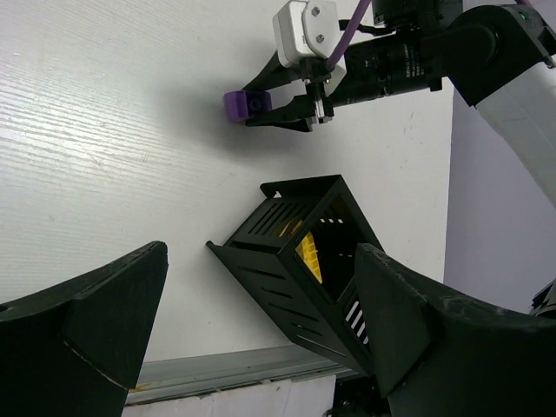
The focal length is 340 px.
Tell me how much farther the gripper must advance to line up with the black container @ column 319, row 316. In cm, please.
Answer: 4.6 cm
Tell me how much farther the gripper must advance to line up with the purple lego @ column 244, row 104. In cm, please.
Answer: 25.6 cm
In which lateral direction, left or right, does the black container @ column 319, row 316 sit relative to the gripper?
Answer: right
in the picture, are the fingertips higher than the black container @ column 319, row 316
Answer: yes
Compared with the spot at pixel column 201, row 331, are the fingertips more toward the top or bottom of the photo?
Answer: top
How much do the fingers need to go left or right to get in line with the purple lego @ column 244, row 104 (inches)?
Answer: 1.1 in to the left
